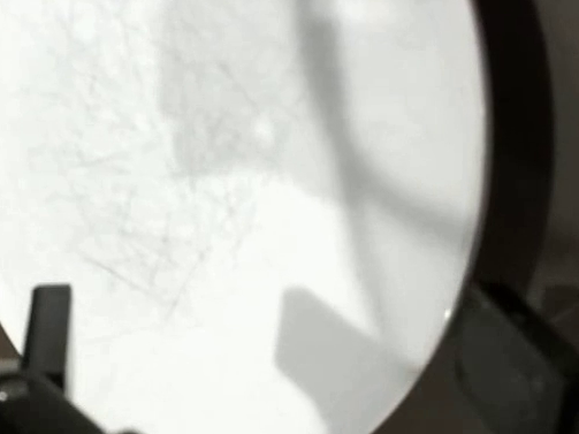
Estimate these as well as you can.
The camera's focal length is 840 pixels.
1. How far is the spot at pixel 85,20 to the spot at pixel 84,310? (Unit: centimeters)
9.2 centimeters
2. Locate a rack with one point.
not in the image
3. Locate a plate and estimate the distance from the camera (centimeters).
205,119, 23.3 centimeters
